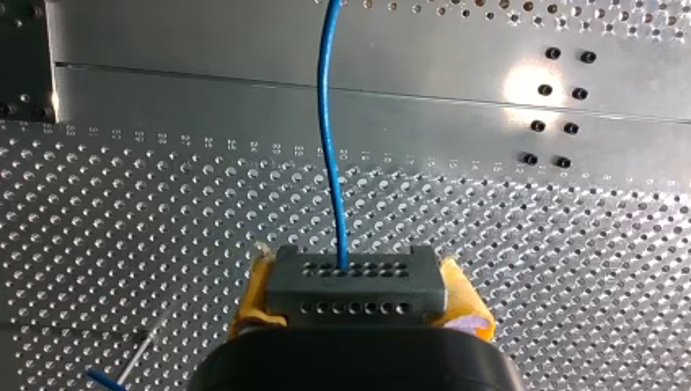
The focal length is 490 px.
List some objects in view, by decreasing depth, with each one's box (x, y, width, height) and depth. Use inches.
black bolt: [34, 106, 20, 15], 16.6 in
black bolt: [0, 103, 16, 14], 16.4 in
black metal plate: [0, 0, 55, 122], 16.1 in

